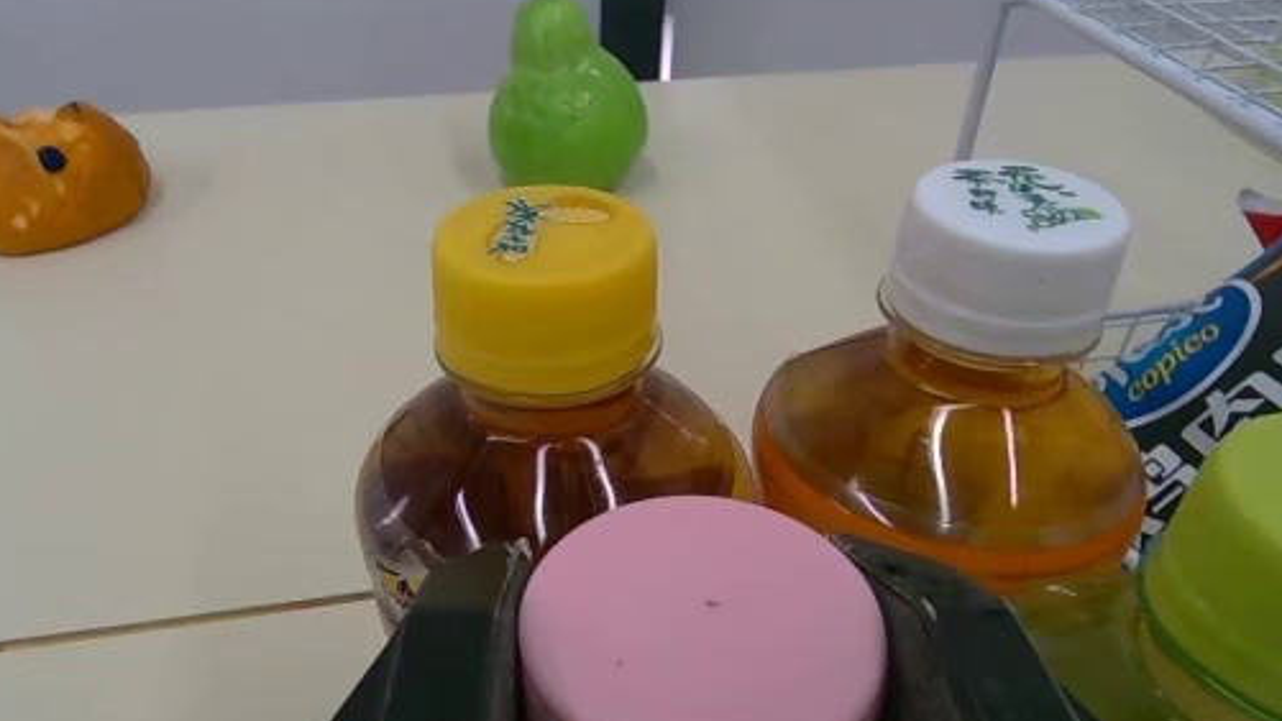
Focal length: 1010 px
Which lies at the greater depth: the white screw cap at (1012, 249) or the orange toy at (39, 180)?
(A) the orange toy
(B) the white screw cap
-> A
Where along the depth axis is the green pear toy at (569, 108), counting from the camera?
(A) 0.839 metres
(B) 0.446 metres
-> B
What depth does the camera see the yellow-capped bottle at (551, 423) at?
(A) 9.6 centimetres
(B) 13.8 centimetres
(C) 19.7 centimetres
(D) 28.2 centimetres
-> B
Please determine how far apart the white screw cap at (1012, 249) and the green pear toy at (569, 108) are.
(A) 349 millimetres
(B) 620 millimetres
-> A
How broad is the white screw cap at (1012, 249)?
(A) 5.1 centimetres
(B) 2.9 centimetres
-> B
